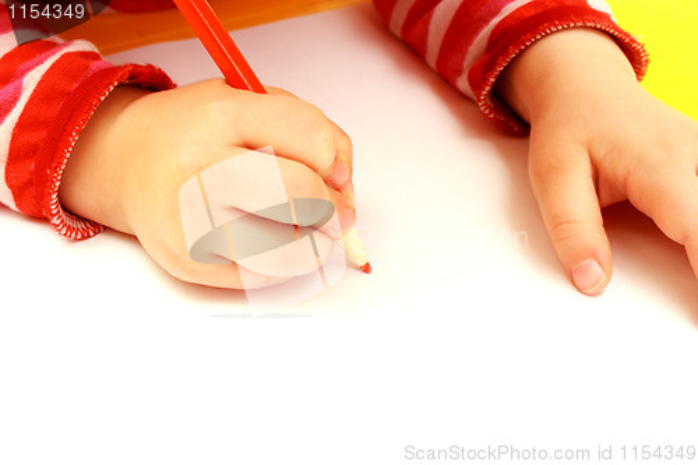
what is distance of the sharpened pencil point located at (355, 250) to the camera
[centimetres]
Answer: around 31.5 cm
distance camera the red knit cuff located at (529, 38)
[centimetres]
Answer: around 37.0 cm
